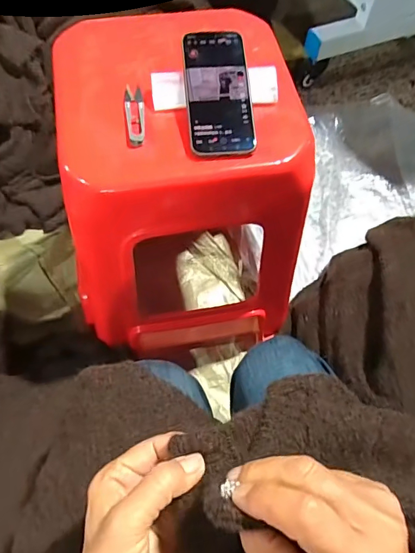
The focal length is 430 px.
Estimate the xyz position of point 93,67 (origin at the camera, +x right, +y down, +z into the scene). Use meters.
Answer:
(-0.149, -0.274, 0.565)

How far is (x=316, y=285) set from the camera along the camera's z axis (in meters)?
0.93

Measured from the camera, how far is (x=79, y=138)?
1.628 ft

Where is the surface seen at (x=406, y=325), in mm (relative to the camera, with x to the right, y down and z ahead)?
(315, 78, 683)

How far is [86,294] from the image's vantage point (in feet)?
2.30

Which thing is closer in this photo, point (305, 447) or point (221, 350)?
point (305, 447)

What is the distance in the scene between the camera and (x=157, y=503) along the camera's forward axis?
9.49 inches

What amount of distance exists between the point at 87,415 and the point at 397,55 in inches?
57.83

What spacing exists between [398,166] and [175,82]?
2.736ft

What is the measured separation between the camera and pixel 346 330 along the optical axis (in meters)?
0.76

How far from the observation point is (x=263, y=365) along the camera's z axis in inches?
18.86

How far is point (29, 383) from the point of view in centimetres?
75.2

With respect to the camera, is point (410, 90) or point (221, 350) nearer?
point (221, 350)

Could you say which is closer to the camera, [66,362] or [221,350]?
[66,362]

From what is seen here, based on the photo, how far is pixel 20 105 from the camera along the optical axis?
94.3 cm

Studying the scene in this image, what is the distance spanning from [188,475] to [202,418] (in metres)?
0.18

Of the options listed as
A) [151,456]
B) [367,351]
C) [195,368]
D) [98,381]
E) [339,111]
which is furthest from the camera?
[339,111]

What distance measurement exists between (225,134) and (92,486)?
0.38 m

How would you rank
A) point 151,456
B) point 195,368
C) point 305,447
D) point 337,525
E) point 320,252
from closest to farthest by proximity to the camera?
point 337,525 < point 151,456 < point 305,447 < point 195,368 < point 320,252

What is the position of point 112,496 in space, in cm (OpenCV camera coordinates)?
(-5.9, 13.7, 26.6)

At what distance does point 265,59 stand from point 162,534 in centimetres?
56.4

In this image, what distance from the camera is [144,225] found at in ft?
1.80

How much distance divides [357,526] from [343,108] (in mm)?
1283
